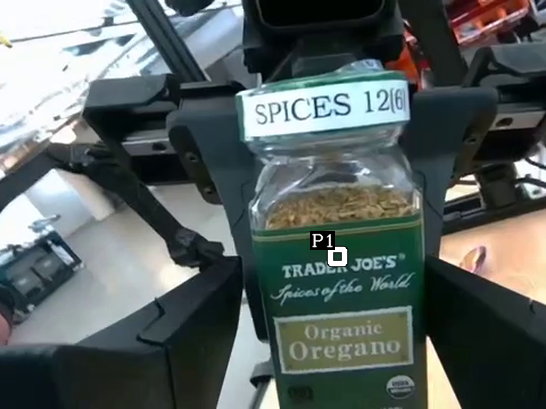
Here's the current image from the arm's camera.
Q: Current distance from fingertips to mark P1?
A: approximately 1 in
